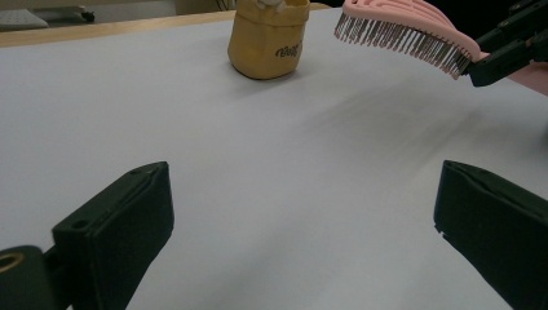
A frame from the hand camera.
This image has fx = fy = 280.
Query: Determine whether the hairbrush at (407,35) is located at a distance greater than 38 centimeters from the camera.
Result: no
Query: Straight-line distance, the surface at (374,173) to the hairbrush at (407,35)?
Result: ~12 centimeters
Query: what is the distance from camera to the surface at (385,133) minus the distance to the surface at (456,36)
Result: ~6 centimeters
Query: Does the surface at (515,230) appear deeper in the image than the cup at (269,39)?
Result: no
